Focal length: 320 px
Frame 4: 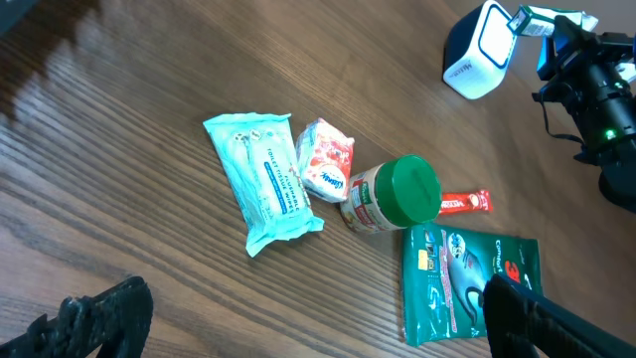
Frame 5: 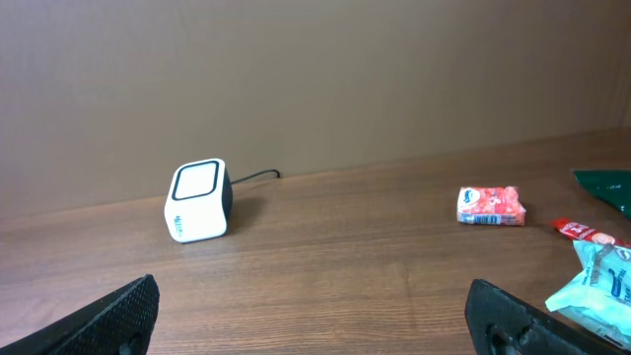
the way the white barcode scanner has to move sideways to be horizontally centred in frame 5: right.
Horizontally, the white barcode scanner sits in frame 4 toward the right.
